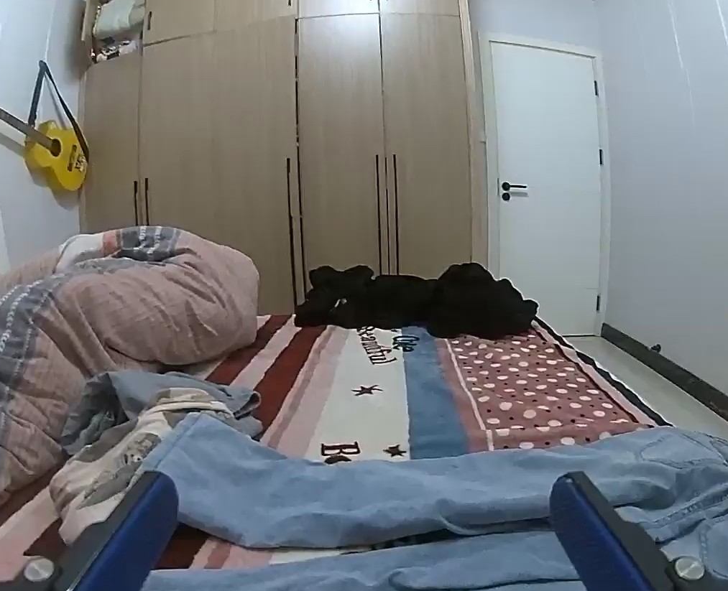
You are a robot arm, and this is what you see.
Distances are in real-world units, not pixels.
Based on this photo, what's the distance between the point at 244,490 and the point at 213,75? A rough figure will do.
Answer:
roughly 2.13 m
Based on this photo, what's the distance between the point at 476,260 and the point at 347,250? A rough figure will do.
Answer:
roughly 0.64 m
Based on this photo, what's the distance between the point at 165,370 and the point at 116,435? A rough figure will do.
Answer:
roughly 0.39 m
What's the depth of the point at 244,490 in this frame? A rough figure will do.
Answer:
roughly 0.44 m
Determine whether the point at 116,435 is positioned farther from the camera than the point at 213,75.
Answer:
nope
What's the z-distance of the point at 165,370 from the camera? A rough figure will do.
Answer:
roughly 0.83 m
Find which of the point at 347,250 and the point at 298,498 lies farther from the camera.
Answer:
the point at 347,250
